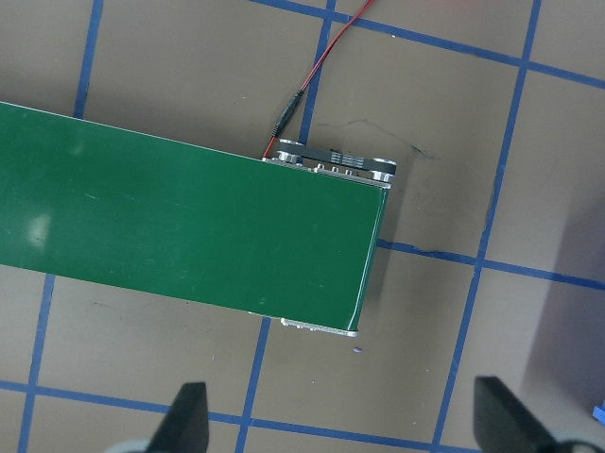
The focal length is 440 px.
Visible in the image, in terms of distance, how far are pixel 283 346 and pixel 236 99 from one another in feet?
0.949

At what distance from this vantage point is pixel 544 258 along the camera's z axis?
0.538 m

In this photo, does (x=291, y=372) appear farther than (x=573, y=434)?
No

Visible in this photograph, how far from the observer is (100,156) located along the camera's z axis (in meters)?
0.411

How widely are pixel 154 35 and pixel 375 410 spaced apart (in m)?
0.502

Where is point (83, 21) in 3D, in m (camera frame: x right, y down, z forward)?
(-0.236, -0.217, 0.460)

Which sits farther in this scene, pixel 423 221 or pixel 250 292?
pixel 423 221

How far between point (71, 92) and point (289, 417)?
0.443 meters

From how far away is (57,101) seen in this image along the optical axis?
465 mm

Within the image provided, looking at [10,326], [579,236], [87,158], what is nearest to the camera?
[87,158]

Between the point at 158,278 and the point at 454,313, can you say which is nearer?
the point at 158,278

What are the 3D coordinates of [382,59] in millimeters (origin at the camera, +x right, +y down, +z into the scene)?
(86, -188, 494)

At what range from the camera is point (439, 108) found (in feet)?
1.661

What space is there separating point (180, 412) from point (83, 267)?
0.342m

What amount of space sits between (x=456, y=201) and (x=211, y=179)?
28.7cm

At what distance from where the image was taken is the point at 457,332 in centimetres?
53.7

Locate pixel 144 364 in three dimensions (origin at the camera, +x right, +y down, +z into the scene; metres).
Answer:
(-0.187, 0.160, 0.502)

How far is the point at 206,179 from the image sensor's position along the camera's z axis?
0.422 metres

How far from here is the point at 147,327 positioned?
0.498 metres

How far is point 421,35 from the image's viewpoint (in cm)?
49.6

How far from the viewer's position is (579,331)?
55.2 centimetres

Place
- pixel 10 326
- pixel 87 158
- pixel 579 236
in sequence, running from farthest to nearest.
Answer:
pixel 579 236
pixel 10 326
pixel 87 158

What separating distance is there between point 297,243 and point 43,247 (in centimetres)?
24.0
